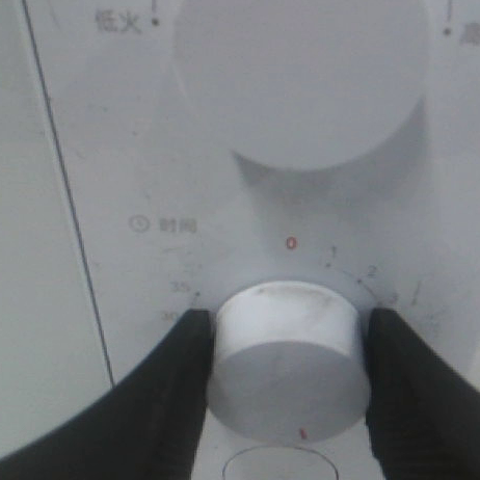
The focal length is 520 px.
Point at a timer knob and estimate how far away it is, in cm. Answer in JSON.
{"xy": [286, 368], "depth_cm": 10.9}
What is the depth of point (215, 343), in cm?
11.5
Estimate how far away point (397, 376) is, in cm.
9.1
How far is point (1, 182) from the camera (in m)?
0.107
